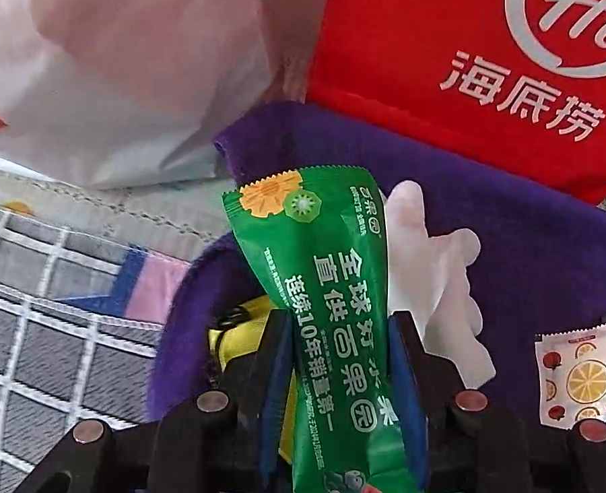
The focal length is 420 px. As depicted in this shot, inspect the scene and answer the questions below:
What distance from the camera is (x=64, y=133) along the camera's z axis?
0.507ft

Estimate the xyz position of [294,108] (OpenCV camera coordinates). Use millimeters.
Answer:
(-5, -76, 219)

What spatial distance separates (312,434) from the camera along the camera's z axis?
109mm

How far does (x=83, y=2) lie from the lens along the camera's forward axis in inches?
3.84

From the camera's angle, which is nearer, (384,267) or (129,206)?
(384,267)

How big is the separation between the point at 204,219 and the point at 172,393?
0.343 feet

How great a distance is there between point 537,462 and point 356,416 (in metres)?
0.057

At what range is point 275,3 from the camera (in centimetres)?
25.3

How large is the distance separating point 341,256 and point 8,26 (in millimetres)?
128

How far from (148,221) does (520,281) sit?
22.6cm

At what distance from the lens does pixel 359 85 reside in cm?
20.9

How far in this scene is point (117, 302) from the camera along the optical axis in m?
0.197

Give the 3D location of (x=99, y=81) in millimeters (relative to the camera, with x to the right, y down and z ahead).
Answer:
(-76, -59, 131)

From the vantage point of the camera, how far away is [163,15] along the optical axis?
0.433 feet

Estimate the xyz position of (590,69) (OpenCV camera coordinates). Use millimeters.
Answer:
(141, -86, 155)

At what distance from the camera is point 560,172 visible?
0.732ft

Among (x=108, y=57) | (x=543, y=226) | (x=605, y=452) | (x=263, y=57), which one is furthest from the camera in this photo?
(x=543, y=226)

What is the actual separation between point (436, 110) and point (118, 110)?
162mm

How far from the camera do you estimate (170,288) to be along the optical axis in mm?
206

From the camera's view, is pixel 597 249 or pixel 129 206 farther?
pixel 597 249

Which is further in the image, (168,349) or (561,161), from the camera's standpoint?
(561,161)

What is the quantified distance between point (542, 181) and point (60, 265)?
0.962 feet

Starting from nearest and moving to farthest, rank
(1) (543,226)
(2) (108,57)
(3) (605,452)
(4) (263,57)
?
(3) (605,452) < (2) (108,57) < (4) (263,57) < (1) (543,226)
